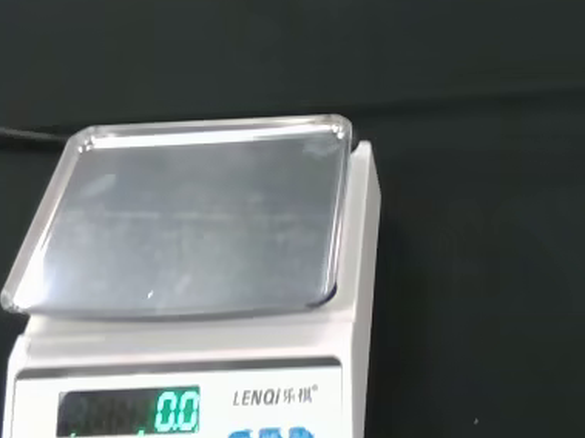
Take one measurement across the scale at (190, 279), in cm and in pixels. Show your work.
Real size ≈ 19.1 cm
Edges: (17, 312), (371, 312)
Size in the image = 371 - 17 = 354 px
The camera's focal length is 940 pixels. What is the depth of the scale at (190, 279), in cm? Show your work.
Depth = focal length × real size / size in the image = 940 × 19.1 / 354 = 50.7 cm
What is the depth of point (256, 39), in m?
0.795
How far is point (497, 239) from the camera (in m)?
0.609
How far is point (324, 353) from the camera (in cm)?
49.8
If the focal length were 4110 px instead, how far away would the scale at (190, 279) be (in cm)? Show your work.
Depth = focal length × real size / size in the image = 4110 × 19.1 / 354 = 221.8 cm
